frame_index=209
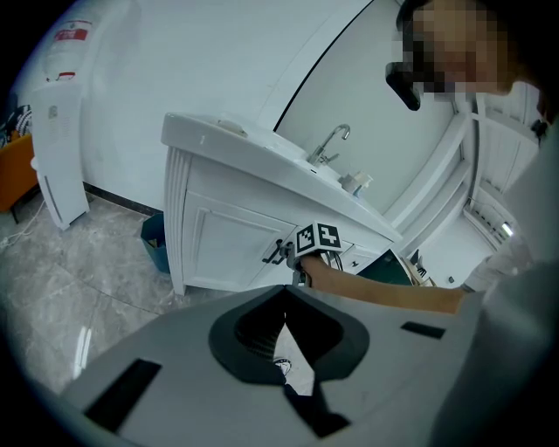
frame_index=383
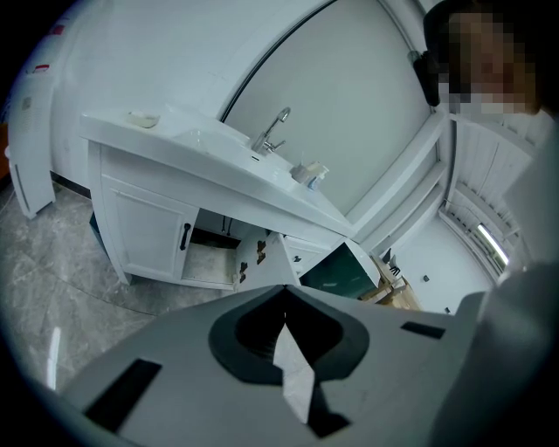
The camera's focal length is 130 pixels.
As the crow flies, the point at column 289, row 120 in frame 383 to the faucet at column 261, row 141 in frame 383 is 30.9 centimetres.
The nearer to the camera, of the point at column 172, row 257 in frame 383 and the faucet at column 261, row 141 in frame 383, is the point at column 172, row 257 in frame 383.
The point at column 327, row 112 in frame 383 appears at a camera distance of 71.6 centimetres.
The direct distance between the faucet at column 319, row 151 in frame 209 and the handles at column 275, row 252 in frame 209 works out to 56.3 centimetres.
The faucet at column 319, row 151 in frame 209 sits 62.9 centimetres from the camera.
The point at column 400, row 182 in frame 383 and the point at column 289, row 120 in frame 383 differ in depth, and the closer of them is the point at column 289, row 120 in frame 383.
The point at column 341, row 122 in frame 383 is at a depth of 78.2 centimetres.
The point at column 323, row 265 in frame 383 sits 102.8 centimetres from the camera.
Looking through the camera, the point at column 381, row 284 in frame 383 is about 141.0 centimetres away.
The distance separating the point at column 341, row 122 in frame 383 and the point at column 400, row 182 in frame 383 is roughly 106.7 centimetres.
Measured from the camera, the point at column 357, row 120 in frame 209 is 68.9 centimetres away.
